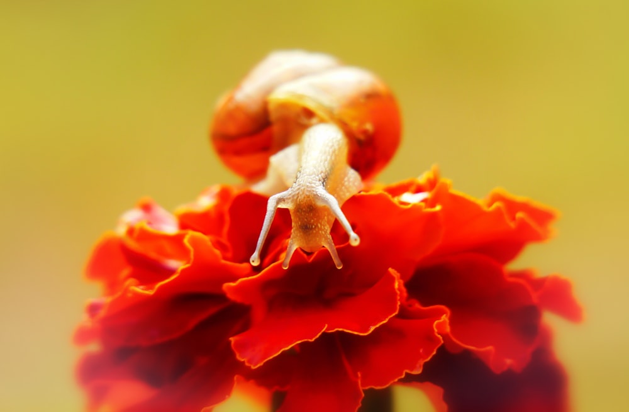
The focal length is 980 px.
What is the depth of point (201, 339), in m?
0.078
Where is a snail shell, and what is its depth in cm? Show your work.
Position in the image: (304, 107)
Edge pixels: (214, 116), (397, 109)
Span in pixels = sqrt((397 - 214)^2 + (116 - 109)^2) = 183 px
True span ≈ 1.6 cm
Depth = focal length * true span / span in pixels = 980 * 1.6 / 183 = 8.6 cm
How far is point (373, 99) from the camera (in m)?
0.084
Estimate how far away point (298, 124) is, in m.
0.084
